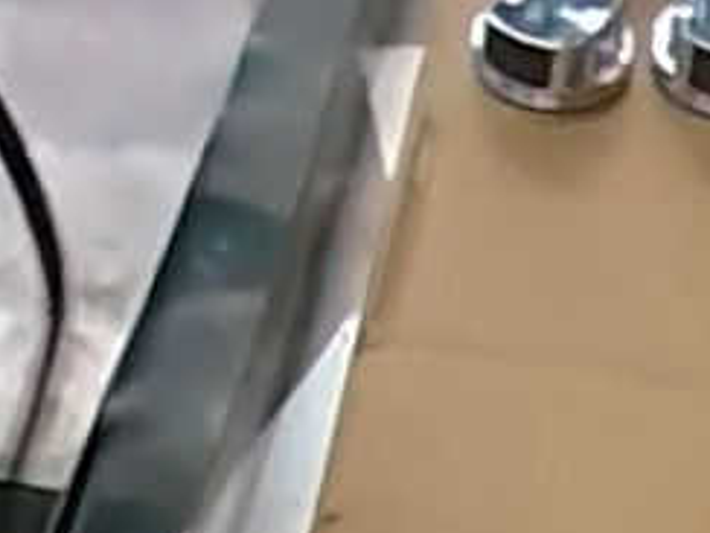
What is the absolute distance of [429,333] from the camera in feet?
2.23

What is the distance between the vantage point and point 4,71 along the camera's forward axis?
1.89m

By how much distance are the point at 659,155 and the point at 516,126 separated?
0.07 metres

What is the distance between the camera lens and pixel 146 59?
1881 millimetres

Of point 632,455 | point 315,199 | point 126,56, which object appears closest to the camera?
point 632,455

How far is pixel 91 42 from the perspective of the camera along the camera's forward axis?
1.89 m

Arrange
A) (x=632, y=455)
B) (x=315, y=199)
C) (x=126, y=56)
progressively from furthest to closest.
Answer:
1. (x=126, y=56)
2. (x=315, y=199)
3. (x=632, y=455)

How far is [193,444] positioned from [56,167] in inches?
46.56

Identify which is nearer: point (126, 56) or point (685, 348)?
point (685, 348)

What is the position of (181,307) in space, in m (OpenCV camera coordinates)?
(-0.068, 0.016, 0.709)

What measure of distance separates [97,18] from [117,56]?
0.05 metres

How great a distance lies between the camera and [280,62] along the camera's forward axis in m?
0.85

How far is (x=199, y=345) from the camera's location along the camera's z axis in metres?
0.69

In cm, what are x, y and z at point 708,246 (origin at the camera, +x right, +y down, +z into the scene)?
(14.7, -0.8, 71.0)

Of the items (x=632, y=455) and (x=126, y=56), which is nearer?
(x=632, y=455)

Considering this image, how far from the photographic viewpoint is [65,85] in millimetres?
1871

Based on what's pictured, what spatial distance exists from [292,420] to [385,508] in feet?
0.17

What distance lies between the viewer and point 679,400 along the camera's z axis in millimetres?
664

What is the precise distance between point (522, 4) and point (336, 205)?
12.2cm

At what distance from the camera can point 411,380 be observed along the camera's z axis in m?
0.68

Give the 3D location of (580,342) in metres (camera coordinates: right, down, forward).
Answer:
(0.088, 0.030, 0.676)

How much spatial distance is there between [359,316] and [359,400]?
0.03 meters

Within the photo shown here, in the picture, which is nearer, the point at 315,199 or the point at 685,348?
the point at 685,348
